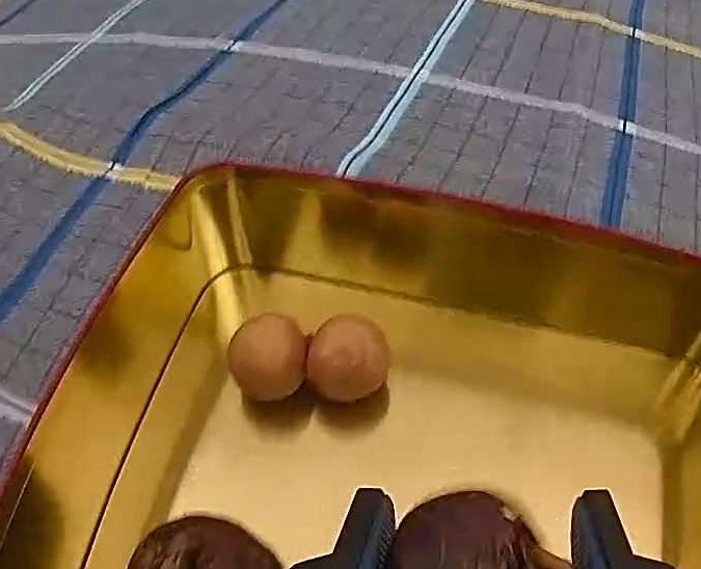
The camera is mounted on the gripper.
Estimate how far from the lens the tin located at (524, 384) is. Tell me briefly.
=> I'd say 189 mm.
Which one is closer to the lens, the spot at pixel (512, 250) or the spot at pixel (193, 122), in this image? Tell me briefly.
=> The spot at pixel (512, 250) is closer.
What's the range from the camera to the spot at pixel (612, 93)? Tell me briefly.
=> 294 mm.
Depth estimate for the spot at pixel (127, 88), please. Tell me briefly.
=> Around 306 mm.
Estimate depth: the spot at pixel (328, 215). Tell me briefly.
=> About 187 mm from the camera.
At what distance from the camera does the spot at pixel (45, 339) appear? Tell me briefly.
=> About 209 mm from the camera.
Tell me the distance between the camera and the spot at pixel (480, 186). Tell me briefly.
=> I'd say 248 mm.
